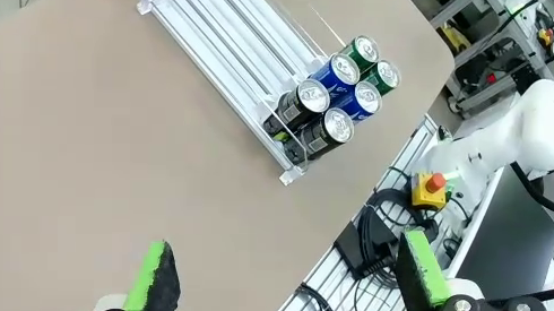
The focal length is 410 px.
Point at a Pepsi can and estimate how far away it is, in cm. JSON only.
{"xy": [338, 75], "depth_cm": 59.3}
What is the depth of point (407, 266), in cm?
12.8
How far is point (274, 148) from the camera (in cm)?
64.7
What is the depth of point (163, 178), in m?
0.56
